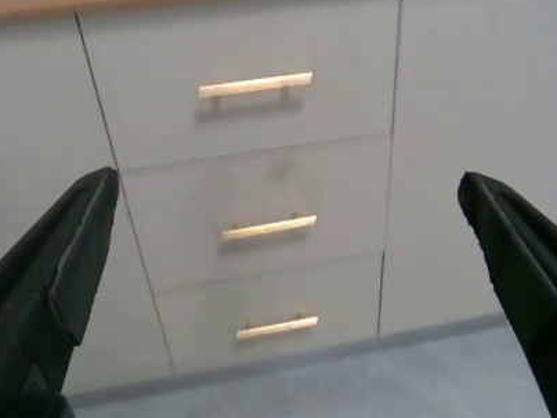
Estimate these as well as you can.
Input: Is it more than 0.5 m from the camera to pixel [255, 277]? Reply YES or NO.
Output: YES
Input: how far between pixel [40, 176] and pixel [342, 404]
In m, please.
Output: 0.664 m
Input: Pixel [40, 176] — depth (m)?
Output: 0.616 m
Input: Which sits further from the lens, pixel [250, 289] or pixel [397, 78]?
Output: Pixel [250, 289]
